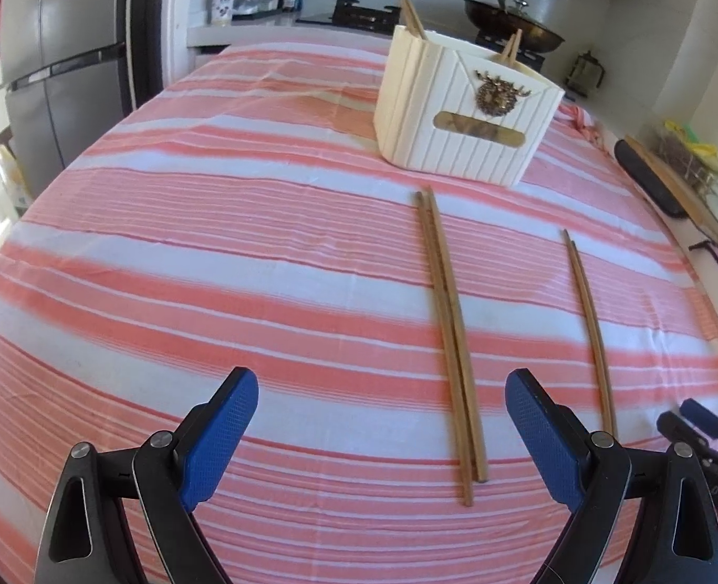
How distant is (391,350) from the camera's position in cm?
17.2

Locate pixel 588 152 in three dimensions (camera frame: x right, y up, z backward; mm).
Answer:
(458, 280, -486)

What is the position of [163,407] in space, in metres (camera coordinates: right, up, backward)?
(-0.095, -0.056, -0.130)

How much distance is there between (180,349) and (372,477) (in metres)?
0.113

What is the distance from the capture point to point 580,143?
1.661 ft

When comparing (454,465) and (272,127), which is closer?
(454,465)

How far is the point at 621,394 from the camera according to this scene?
6.75 inches

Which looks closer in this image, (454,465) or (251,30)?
(454,465)

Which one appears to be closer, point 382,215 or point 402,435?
point 402,435

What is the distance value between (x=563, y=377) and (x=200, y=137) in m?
0.371

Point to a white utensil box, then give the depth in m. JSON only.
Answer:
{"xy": [464, 115], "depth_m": 0.241}

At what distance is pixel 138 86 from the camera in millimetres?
539

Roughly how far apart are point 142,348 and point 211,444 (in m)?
0.102

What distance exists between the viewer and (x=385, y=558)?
0.104 metres

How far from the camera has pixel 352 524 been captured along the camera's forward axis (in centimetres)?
11.4

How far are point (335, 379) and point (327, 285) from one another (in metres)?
0.059

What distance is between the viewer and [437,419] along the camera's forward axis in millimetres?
151

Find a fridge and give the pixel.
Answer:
[62, 86]

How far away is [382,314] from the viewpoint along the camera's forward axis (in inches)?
7.28
